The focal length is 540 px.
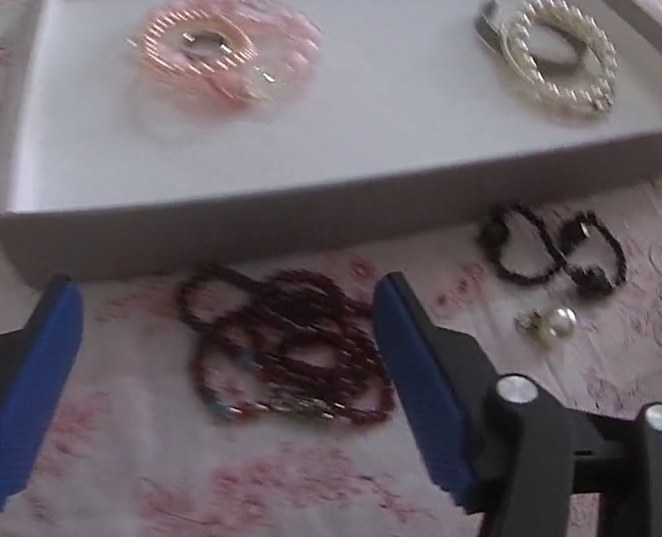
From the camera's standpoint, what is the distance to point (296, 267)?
17.0 centimetres

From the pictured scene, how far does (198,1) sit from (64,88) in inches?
3.16

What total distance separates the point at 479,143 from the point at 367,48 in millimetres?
73

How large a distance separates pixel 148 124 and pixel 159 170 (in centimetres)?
2.5

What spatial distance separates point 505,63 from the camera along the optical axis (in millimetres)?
253

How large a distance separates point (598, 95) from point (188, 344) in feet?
0.72

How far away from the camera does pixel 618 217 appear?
203 mm

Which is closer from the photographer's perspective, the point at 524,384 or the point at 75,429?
the point at 524,384

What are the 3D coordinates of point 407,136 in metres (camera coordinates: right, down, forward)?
(0.031, -0.052, 0.211)

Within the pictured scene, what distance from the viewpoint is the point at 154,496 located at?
12.5 centimetres

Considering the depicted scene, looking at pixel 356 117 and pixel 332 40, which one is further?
pixel 332 40

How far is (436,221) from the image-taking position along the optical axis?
18.0cm

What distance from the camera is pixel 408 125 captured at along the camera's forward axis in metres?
0.21

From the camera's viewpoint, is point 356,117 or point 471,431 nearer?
point 471,431

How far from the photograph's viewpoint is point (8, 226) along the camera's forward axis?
12.4 centimetres

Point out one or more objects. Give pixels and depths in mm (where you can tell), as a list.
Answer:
- dark red bead string (285, 356)
- white pearl (558, 323): 161 mm
- tray (346, 207): 155 mm
- black bead bracelet (554, 251)

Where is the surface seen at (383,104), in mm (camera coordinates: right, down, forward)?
(23, -68, 220)

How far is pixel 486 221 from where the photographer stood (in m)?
0.19
